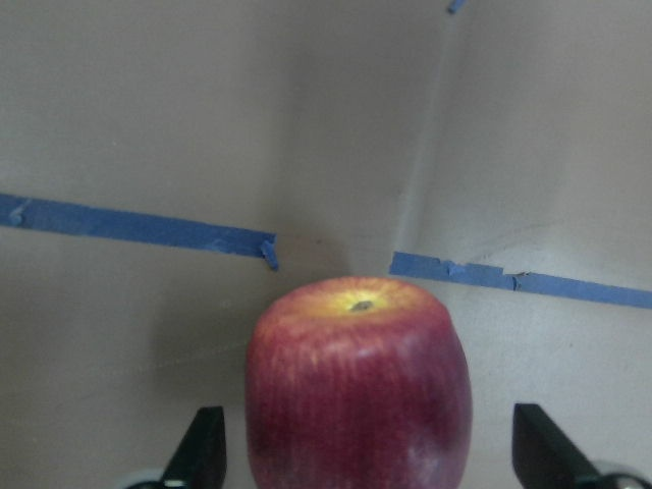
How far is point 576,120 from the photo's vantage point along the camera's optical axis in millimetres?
211

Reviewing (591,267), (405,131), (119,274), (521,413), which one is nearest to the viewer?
(521,413)

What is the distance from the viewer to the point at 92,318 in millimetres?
159

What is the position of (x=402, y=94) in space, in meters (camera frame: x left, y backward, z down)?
(-0.028, -0.179, -0.058)

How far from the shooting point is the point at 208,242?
0.166 metres

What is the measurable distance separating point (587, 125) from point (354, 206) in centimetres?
11.9

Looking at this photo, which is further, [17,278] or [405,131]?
[405,131]

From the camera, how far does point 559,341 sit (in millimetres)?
242

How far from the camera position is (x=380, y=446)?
0.131m

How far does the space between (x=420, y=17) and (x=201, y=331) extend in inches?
5.53

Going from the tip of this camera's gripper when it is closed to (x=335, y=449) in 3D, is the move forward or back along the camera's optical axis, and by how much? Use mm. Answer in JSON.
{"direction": "back", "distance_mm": 29}

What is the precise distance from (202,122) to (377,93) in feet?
0.212

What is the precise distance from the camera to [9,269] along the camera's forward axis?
146mm

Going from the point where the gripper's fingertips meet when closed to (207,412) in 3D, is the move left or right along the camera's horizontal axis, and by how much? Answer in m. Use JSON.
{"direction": "left", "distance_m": 0.049}

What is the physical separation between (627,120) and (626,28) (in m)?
0.041

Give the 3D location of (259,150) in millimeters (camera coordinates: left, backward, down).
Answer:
(24, -165, -34)

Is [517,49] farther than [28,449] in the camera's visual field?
Yes

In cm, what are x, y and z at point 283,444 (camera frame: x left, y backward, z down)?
(1.3, -13.6, 5.7)

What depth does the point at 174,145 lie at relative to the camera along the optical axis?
0.155 metres

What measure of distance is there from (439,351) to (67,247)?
0.124m

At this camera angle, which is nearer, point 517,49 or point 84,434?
point 84,434

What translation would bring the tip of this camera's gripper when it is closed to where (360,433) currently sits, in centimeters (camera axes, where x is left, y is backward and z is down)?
(0.4, 3.0, -0.6)

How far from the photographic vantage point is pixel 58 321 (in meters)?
0.155

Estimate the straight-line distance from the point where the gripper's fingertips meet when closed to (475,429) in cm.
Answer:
10.3

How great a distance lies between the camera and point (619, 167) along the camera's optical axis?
227 mm

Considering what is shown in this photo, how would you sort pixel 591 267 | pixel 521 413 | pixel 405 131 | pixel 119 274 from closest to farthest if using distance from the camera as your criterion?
pixel 521 413, pixel 119 274, pixel 405 131, pixel 591 267

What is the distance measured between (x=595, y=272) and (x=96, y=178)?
22.9 cm
